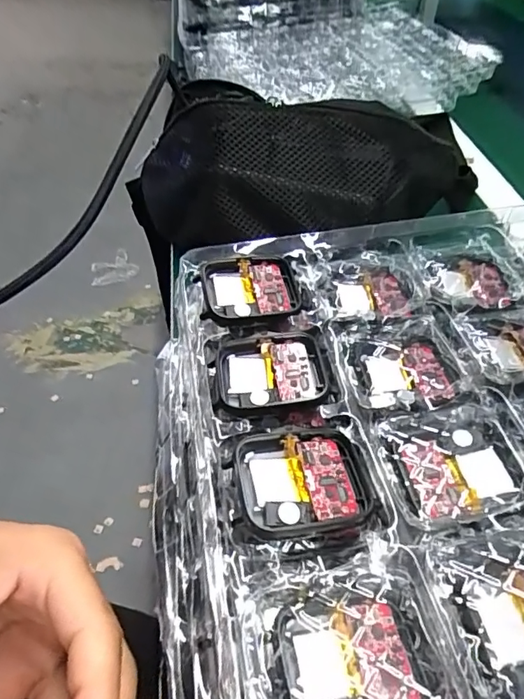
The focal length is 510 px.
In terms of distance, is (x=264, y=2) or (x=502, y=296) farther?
(x=264, y=2)

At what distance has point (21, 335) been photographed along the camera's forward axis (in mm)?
1318

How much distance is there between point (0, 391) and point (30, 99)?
1.640 m

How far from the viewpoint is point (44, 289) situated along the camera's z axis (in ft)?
4.759

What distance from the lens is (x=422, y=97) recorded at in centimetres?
58.5

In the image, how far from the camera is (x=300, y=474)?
176 millimetres

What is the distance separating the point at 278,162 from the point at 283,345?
0.214m

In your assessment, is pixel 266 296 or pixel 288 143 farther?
pixel 288 143

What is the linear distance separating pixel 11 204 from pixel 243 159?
1.667 meters

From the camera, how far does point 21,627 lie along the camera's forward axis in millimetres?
202

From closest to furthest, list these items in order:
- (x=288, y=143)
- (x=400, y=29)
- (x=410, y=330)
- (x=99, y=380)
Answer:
(x=410, y=330)
(x=288, y=143)
(x=400, y=29)
(x=99, y=380)

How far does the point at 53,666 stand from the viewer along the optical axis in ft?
0.644

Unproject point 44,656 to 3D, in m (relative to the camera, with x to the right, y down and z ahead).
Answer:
(-0.085, 0.120, 0.197)

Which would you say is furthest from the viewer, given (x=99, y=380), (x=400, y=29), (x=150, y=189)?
(x=99, y=380)

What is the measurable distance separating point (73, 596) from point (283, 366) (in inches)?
4.50

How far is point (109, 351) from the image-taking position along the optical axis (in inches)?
50.70

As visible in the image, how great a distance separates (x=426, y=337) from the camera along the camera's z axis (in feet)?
0.746

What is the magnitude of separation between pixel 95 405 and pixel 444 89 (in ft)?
3.138

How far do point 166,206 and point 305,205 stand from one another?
0.412ft

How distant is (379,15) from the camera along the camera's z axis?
71.0 cm

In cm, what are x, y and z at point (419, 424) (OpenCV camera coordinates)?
(6.1, 2.9, 19.5)

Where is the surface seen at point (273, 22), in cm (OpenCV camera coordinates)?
(1.5, -44.7, 69.1)

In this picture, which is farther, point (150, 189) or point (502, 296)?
point (150, 189)
